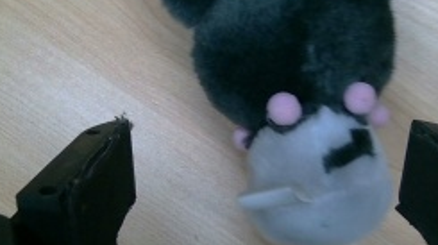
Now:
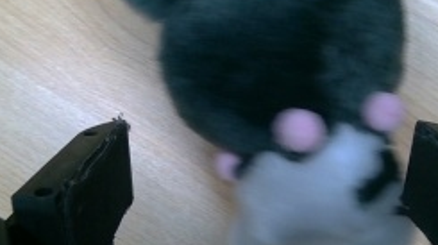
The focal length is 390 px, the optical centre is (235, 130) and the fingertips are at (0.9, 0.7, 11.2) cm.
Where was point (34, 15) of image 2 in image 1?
[93, 14]
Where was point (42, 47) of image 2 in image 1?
[98, 41]
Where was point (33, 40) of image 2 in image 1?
[91, 35]
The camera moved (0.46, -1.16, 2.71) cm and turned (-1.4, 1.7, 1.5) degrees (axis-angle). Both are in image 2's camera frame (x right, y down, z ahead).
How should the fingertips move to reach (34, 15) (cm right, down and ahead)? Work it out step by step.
In image 1: (93, 14)
Lens distortion: small
Without the rotation = (93, 14) rotated by (1.4, -1.7, -1.5) degrees = (75, 6)
Disparity in x = 75 - 34 = 41 px
Pixels from centre = 75 - 235 = -160 px
Depth = (focal length * move right - pixels from centre * move ahead) / disparity = (390 * 0.46 - (-160) * 2.71) / 41 = (179.4 - (-433.6)) / 41 = 613 / 41 = 15.0 cm
Right of the camera = (x - centre x) * depth / focal length = (34 - 235) * 15.0 / 390 = -7.7 cm
Down from the camera = (y - centre y) * depth / focal length = (15 - 130) * 15.0 / 390 = -4.4 cm
From the fingertips = (right, down, depth) - fingertips = (-7.7, -4.4, 15.0) - (0.9, 0.7, 11.2) = (-8.6, -5.1, 3.8) cm
Between the fingers? no
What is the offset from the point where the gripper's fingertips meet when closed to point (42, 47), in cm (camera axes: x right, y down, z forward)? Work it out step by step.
In image 1: (98, 41)
Lens distortion: small
Without the rotation = (98, 41) rotated by (1.4, -1.7, -1.5) degrees = (82, 34)
Disparity in x = 82 - 42 = 40 px
Pixels from centre = 82 - 235 = -153 px
Depth = (focal length * move right - pixels from centre * move ahead) / disparity = (390 * 0.46 - (-153) * 2.71) / 40 = (179.4 - (-414.63)) / 40 = 594.03 / 40 = 14.9 cm
Right of the camera = (x - centre x) * depth / focal length = (42 - 235) * 14.9 / 390 = -7.4 cm
Down from the camera = (y - centre y) * depth / focal length = (47 - 130) * 14.9 / 390 = -3.2 cm
From the fingertips = (right, down, depth) - fingertips = (-7.4, -3.2, 14.9) - (0.9, 0.7, 11.2) = (-8.3, -3.9, 3.7) cm
Between the fingers? no
